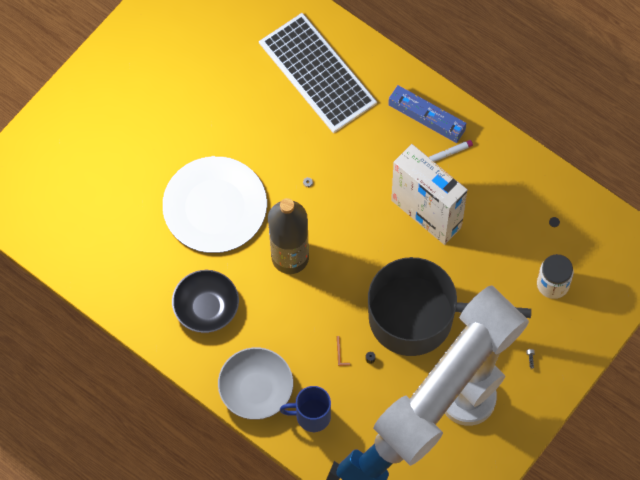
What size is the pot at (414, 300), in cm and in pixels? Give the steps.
Real size ≈ 21.7 cm
Opposite edges: (385, 346), (437, 265)
Size in pixels = √((437 − 385)² + (346 − 265)²) = 96 px
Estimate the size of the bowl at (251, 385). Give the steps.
Real size ≈ 16.2 cm
Opposite edges: (229, 408), (280, 357)
Size in pixels = √((280 − 229)² + (408 − 357)²) = 72 px
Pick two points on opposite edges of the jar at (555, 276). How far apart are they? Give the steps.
Real size ≈ 7.2 cm
Opposite edges: (540, 272), (571, 280)
Size in pixels = √((571 − 540)² + (280 − 272)²) = 32 px
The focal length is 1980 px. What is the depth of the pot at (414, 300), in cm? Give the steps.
Depth = focal length × real size ÷ size in pixels = 1980 × 21.7 ÷ 96 = 447.6 cm
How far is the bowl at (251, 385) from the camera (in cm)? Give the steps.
Depth = focal length × real size ÷ size in pixels = 1980 × 16.2 ÷ 72 = 445.5 cm
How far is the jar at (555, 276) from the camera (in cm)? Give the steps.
Depth = focal length × real size ÷ size in pixels = 1980 × 7.2 ÷ 32 = 445.5 cm
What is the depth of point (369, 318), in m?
4.497
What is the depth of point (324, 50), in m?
4.785
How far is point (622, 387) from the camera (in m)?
5.369
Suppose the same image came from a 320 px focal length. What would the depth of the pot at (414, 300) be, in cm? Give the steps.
Depth = focal length × real size ÷ size in pixels = 320 × 21.7 ÷ 96 = 72.3 cm
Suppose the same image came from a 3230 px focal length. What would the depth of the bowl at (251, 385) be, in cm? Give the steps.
Depth = focal length × real size ÷ size in pixels = 3230 × 16.2 ÷ 72 = 726.8 cm
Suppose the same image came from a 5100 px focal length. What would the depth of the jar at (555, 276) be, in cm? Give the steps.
Depth = focal length × real size ÷ size in pixels = 5100 × 7.2 ÷ 32 = 1147.5 cm
